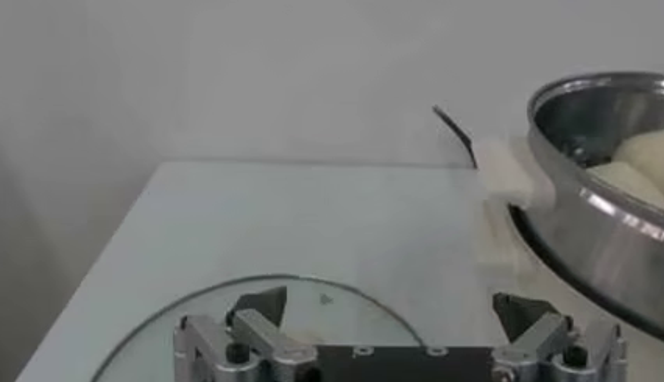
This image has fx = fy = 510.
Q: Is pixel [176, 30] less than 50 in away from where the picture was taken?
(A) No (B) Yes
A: B
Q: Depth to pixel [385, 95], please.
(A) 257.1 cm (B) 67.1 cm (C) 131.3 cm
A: B
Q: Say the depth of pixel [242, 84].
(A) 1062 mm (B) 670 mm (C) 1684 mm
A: B
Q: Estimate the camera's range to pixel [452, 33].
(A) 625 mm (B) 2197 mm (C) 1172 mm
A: A
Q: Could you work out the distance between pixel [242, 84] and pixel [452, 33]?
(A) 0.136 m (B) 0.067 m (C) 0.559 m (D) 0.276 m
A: D
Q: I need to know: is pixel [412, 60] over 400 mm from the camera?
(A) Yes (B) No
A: A
